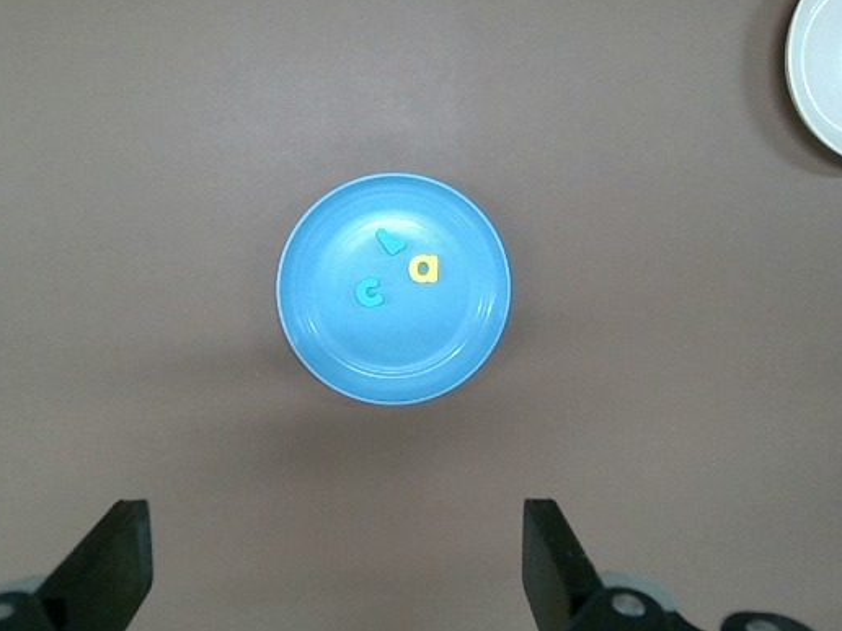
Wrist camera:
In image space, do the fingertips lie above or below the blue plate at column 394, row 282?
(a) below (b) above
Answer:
a
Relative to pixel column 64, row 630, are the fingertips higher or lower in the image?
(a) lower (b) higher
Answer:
b
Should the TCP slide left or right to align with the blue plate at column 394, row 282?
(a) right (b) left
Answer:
a
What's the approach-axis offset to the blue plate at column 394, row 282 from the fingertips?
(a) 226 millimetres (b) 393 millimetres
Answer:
b
